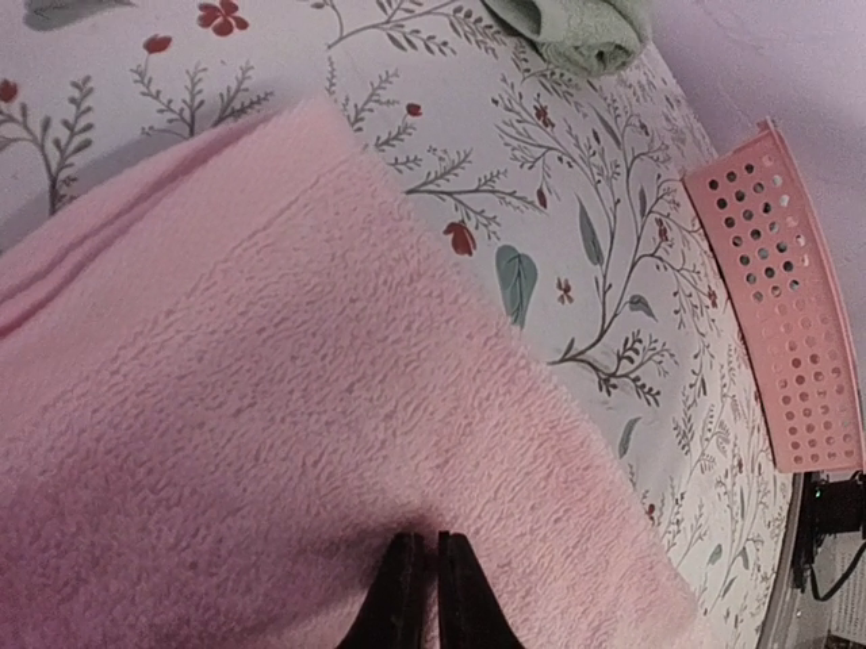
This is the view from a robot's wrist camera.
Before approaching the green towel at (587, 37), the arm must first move 3.0 in to the right and 5.1 in up.
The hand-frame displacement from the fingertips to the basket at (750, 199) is 8.9 in to the right, 1.9 in up and 8.4 in forward.
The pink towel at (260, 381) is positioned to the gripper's left.
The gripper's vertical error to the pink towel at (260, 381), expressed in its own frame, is 1.3 in up.
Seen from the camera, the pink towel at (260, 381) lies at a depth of 3.8 in.
